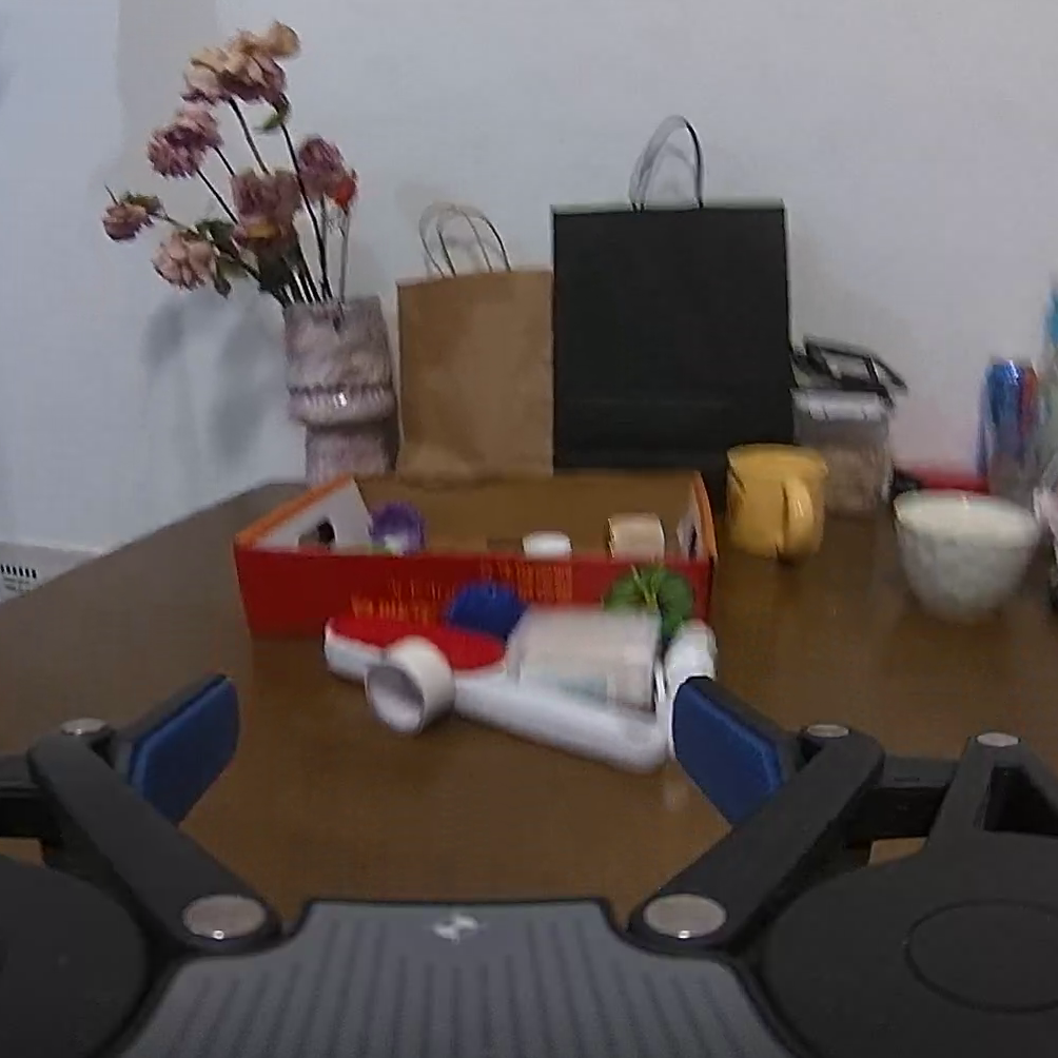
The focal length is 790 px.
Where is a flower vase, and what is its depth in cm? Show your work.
Location: (341, 394)
Edge pixels: (288, 395), (392, 385)
Size in pixels = sqrt((392 - 288)^2 + (395 - 385)^2) = 104 px
Real size: about 12.7 cm
Distance = focal length * real size / size in pixels = 790 * 12.7 / 104 = 96.5 cm
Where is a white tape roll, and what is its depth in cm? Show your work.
Location: (412, 685)
Edge pixels: (386, 650), (432, 720)
Size in pixels = sqrt((432 - 386)^2 + (720 - 650)^2) = 84 px
Real size: about 4.5 cm
Distance = focal length * real size / size in pixels = 790 * 4.5 / 84 = 42.3 cm
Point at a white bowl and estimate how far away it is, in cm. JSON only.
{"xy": [968, 547], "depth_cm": 46.6}
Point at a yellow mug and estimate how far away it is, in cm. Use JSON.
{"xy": [775, 485], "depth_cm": 64.7}
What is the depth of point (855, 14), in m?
0.69
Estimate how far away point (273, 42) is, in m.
0.65
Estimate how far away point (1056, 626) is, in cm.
45.5
